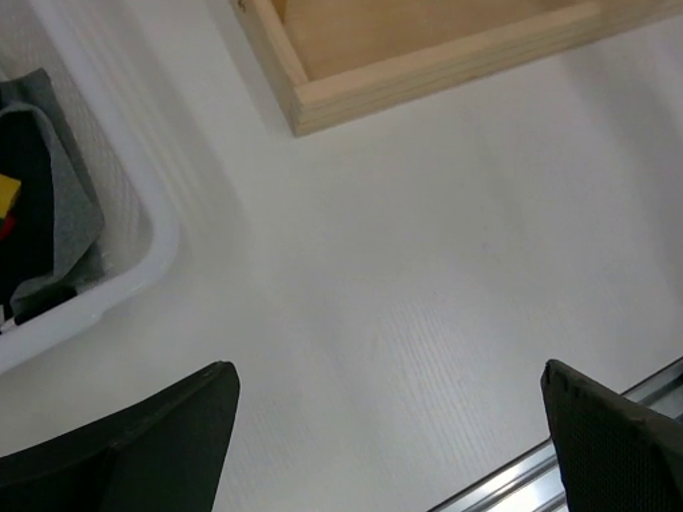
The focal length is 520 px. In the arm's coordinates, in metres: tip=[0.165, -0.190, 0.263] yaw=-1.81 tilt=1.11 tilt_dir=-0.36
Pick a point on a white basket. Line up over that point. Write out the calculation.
White basket: pixel (28, 35)
Where the gripper would land: (305, 406)
Gap right in the image ≈ -0.193 m
Gap up in the image ≈ 0.230 m
Image right, in the arm's axes = (cos(yaw), sin(yaw)) = (cos(-1.81), sin(-1.81)) = (-0.237, -0.972)
Image up, in the arm's axes = (-sin(yaw), cos(yaw)) = (0.972, -0.237)
Move = gap right × image right + gap up × image up = -0.193 × (-0.237, -0.972) + 0.230 × (0.972, -0.237) = (0.269, 0.133) m
Target = tip + move = (0.165, -0.190) + (0.269, 0.133) = (0.434, -0.057) m
Distance to move = √(0.269² + 0.133²) = 0.300 m
Lined up to begin with (within 0.02 m)? 0.300 ≥ 0.02, so no
